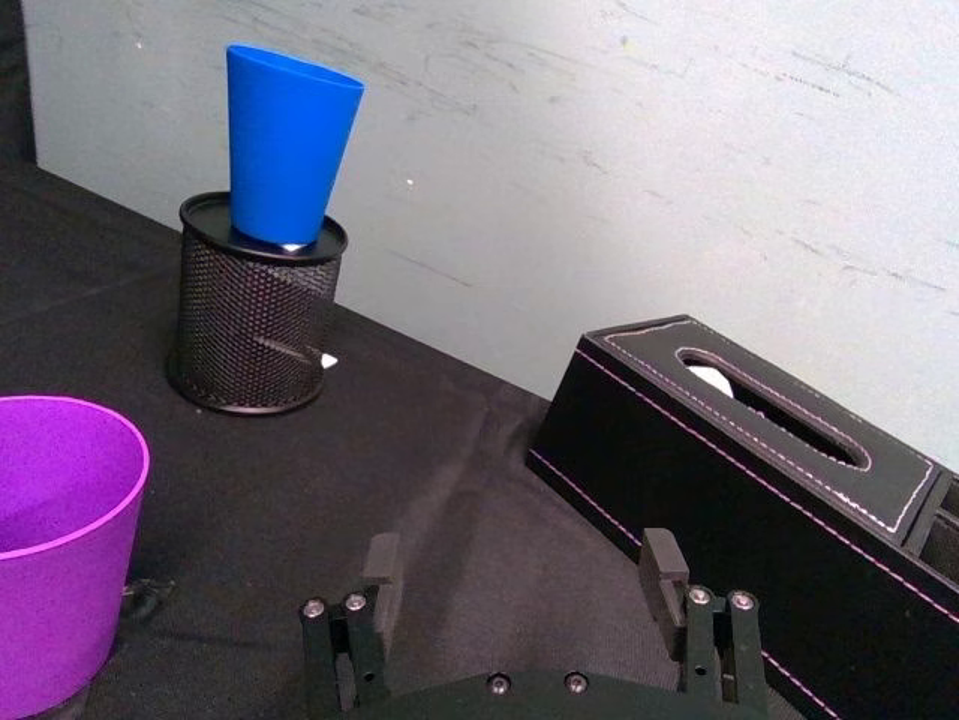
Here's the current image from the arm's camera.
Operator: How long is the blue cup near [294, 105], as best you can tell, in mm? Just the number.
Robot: 93
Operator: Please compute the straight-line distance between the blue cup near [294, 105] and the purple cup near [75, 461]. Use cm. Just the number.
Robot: 16.6
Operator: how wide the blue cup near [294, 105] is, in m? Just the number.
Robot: 0.050
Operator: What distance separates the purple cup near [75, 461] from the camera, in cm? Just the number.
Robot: 18.7
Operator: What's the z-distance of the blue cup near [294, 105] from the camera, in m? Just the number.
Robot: 0.255
